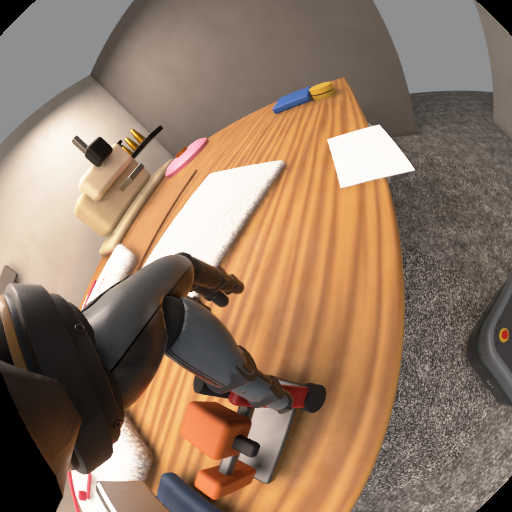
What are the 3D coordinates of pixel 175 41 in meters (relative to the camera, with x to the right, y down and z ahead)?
(-0.691, -1.842, 0.937)

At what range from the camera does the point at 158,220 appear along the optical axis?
0.75 m

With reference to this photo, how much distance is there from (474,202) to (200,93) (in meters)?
2.32

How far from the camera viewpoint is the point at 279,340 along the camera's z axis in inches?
9.38

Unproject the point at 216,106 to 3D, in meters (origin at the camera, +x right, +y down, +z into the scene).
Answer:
(-0.377, -1.425, 1.550)

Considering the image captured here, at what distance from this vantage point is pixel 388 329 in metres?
0.17

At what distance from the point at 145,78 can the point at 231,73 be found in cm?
94.5

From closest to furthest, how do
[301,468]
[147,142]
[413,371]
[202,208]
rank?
1. [301,468]
2. [202,208]
3. [413,371]
4. [147,142]

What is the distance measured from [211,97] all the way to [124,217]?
4.412ft

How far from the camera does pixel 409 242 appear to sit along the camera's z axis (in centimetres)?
87.5

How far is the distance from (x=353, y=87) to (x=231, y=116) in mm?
1143

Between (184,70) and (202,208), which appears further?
(184,70)

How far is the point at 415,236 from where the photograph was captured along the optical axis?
0.87m

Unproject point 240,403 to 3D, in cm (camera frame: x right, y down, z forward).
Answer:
(-1.0, 9.7, 10.9)

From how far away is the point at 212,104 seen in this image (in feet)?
5.04

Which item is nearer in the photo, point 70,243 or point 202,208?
point 202,208

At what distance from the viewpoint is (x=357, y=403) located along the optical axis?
14.8cm

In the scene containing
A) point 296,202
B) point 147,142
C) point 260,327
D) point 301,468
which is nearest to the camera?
point 301,468

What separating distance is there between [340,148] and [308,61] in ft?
4.63

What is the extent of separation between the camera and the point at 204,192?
0.59 m

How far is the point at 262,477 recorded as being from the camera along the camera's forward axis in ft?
0.40

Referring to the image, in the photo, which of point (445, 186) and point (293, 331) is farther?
point (445, 186)

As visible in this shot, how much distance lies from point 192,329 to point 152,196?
1.36 meters
